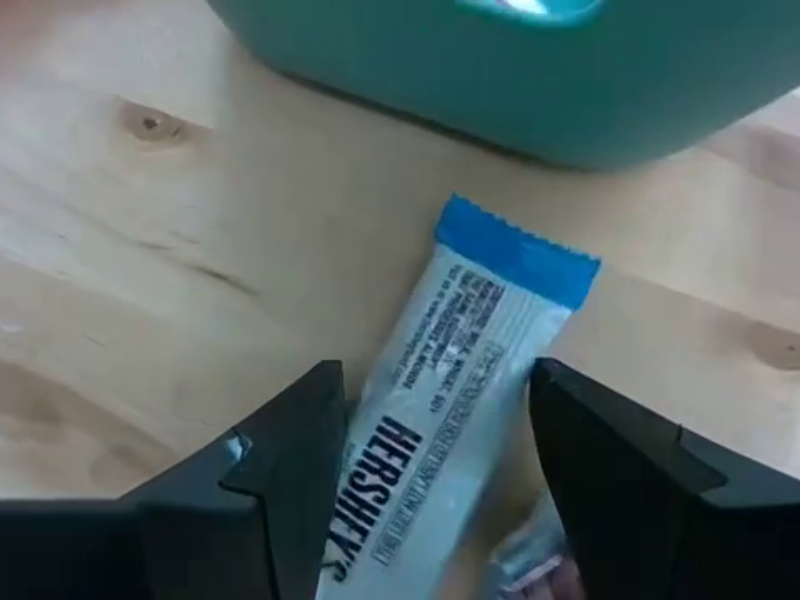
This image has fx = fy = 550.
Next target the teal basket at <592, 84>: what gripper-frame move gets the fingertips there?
right: 1.8 cm / up: 5.7 cm / back: 1.0 cm
